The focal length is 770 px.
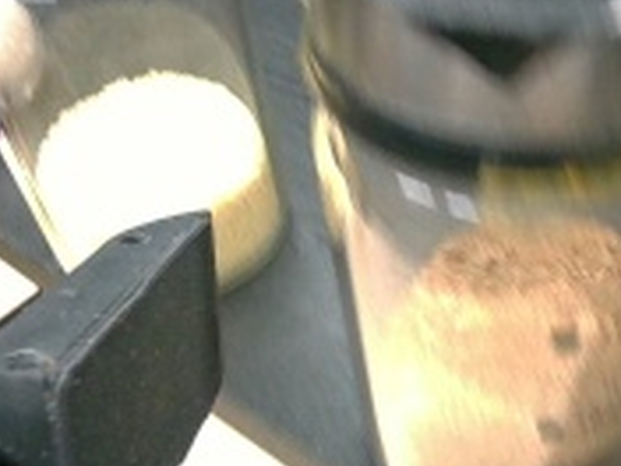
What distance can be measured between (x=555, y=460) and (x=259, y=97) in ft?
0.34

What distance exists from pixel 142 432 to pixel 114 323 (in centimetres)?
1.3

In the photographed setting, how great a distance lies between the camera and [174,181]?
0.556 ft

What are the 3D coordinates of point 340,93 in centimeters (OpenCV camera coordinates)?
(0.4, -1.5, 8.5)

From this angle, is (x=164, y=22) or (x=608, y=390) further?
(x=164, y=22)

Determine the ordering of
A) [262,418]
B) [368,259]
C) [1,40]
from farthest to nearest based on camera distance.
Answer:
[262,418] → [1,40] → [368,259]

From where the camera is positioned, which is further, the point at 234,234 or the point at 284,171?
the point at 284,171

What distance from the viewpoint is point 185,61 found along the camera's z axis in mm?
154

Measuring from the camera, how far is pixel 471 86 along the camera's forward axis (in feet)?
0.24

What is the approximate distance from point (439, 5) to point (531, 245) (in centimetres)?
3.0

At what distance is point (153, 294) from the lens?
0.08 meters

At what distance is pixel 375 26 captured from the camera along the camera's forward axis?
0.246 ft

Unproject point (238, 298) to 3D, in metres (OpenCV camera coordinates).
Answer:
(-0.016, 0.016, 0.191)

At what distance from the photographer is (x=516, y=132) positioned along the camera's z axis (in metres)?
0.07

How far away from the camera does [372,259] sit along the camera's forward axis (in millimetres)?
101

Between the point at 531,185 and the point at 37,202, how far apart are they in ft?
0.42

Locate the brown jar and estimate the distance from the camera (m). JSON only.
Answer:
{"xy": [516, 241], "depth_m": 0.085}

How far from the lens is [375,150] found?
8.5 centimetres
